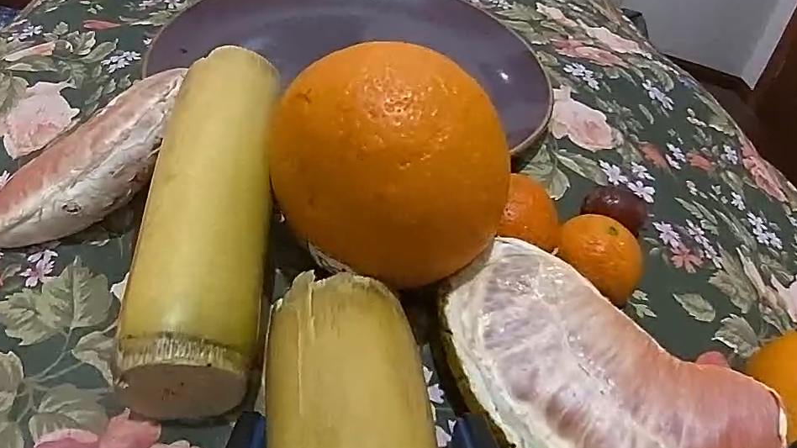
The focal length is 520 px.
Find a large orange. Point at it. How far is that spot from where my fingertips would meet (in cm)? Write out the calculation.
Where the fingertips would meet: at (364, 431), depth ~ 13.1 cm
Large orange: at (389, 159), depth ~ 11.1 cm
Forward = object depth - fingertip depth = 11.1 - 13.1 = -2.0 cm
Right of the fingertips ~ 0.6 cm
Down from the fingertips ~ -6.5 cm
Total distance = sqrt(forward**2 + right**2 + down**2) = sqrt((-2.0)**2 + 0.6**2 + (-6.5)**2) = 6.8 cm
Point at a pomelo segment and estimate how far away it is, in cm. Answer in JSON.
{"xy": [87, 176], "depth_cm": 14.5}
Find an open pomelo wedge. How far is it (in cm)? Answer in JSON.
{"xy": [599, 394], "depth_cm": 11.7}
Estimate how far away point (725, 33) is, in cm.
153.5
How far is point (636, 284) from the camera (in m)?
0.156
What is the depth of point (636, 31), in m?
0.466
